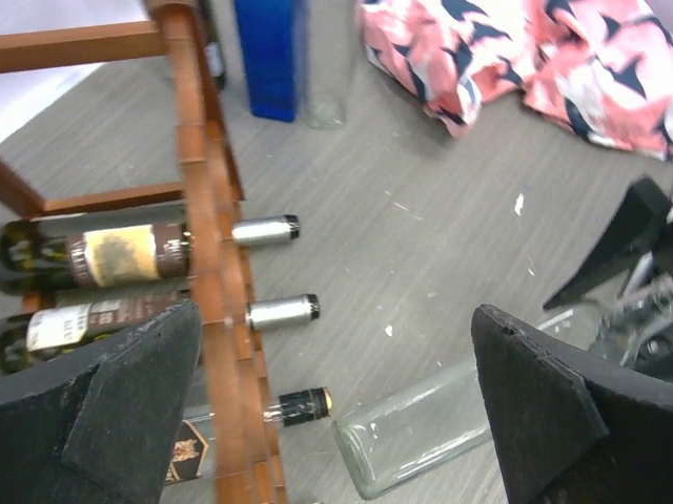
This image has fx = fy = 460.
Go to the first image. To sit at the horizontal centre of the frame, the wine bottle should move right.
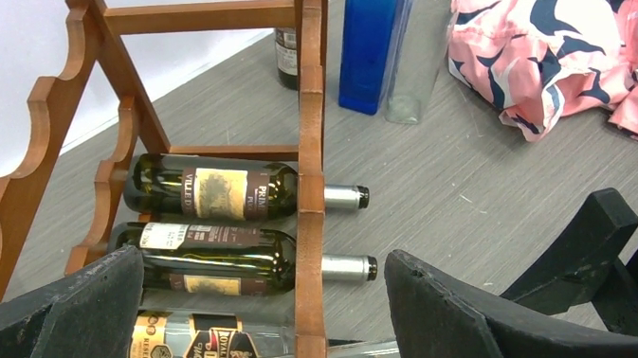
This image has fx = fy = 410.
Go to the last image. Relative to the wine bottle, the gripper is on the right.
